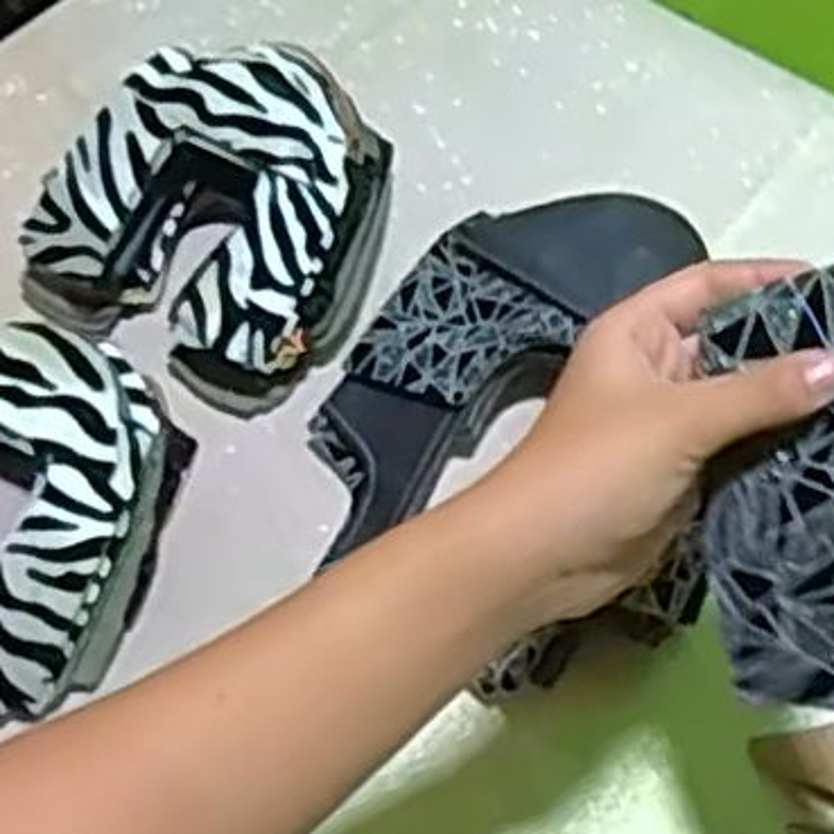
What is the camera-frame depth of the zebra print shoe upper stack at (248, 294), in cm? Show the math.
Edge pixels: (333, 76), (175, 377)
Actual size across the line of sight ≈ 17.5 cm
Size in the image = √((333 - 175)² + (377 - 76)²) = 340 px
Focal length ≈ 1380 px
Depth = focal length · actual size / size in the image = 1380 · 17.5 / 340 = 71.0 cm
